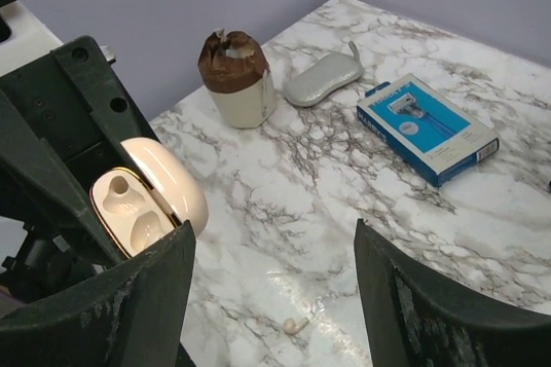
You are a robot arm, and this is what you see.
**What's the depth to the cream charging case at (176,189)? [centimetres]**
The camera is 16.8 centimetres from the cream charging case at (176,189).

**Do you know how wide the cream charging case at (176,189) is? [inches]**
Around 0.7 inches across.

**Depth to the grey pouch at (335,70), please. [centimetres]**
Close to 74.5 centimetres.

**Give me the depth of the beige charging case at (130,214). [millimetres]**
That's 167 millimetres.

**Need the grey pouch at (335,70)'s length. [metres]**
Around 0.162 metres long.

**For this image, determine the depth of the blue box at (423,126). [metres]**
I'd estimate 0.607 metres.

